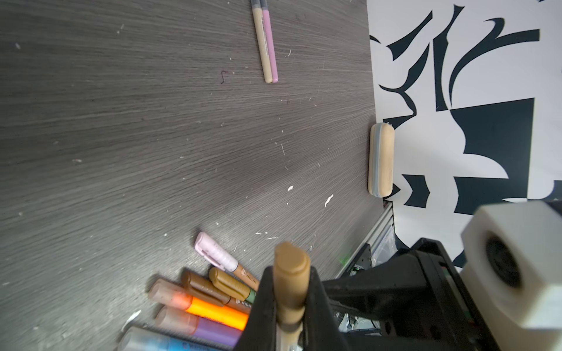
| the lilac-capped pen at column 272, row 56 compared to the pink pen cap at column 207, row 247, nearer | pink pen cap |
